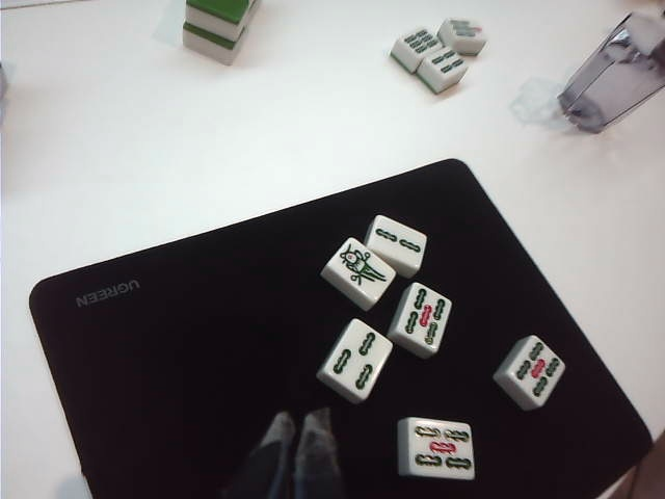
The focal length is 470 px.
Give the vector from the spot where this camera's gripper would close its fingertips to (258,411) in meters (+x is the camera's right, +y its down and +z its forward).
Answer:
(-0.042, 0.061, 0.197)

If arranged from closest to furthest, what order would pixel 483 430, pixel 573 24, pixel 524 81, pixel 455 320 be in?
pixel 483 430 → pixel 455 320 → pixel 524 81 → pixel 573 24

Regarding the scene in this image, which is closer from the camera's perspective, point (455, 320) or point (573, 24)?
point (455, 320)

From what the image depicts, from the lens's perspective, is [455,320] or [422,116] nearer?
[455,320]

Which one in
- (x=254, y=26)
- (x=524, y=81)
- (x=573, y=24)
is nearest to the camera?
(x=254, y=26)

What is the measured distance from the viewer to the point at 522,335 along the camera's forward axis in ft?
1.240

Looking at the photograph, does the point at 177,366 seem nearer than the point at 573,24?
Yes

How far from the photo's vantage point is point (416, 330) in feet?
1.072

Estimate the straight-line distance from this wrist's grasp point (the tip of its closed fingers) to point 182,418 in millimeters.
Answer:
210

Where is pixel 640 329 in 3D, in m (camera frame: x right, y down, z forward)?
(0.267, 0.070, 0.423)

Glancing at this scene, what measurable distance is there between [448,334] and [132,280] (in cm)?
22.7

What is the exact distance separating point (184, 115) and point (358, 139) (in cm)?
15.1

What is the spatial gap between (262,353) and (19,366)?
13.7 cm

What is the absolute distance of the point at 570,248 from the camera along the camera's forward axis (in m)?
0.445

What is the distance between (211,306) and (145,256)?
0.055 metres

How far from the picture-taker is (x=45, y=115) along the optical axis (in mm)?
346

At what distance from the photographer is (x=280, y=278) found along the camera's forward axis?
338 millimetres

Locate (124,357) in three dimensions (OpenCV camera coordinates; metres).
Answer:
(-0.130, 0.064, 0.283)

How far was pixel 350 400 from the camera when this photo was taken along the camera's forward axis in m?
0.303

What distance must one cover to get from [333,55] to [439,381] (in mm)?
329

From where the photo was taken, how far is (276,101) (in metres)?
0.421

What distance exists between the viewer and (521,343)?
1.177 ft

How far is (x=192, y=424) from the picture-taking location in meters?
0.278

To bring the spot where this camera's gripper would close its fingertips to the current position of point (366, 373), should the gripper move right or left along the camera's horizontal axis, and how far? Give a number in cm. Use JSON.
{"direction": "right", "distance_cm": 2.5}

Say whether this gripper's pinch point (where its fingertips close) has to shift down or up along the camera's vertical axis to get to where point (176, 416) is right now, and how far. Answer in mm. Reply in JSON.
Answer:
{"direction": "down", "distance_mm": 59}

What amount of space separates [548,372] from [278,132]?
0.285m

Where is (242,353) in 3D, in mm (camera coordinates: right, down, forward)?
(-64, 67, 305)
